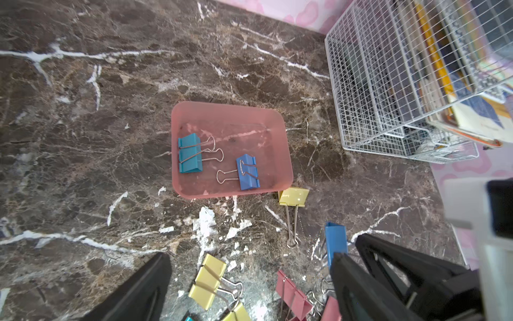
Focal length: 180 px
Moving your eyes downward from the top of the picture, which do you hit first: the teal binder clip at (189, 144) or the blue clip at (334, 230)? Answer: the teal binder clip
If the gripper were lined up over the blue clip at (334, 230) but meant to reach the teal binder clip at (189, 144), which way should it shift in the image, left or right? Answer: left
Reading the photo as a north-up map, which of the teal binder clip at (189, 144) or the blue clip at (334, 230) would you reach first when walking in from its northern edge? Answer: the teal binder clip
If things can only be pushed rightward in the camera's view, which of the teal binder clip at (189, 144) or the blue clip at (334, 230) should be pushed to widen the gap between them? Answer: the blue clip
